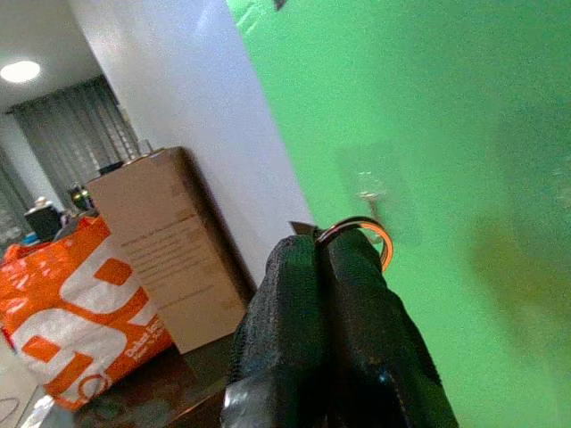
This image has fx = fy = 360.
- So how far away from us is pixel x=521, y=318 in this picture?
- About 12 cm
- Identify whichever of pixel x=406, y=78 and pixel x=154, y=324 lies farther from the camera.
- Pixel x=154, y=324
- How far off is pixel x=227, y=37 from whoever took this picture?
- About 27 cm
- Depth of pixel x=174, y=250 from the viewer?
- About 68 cm
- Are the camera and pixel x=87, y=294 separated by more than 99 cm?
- No
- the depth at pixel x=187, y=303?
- About 70 cm
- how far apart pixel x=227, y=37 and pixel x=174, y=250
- About 49 cm
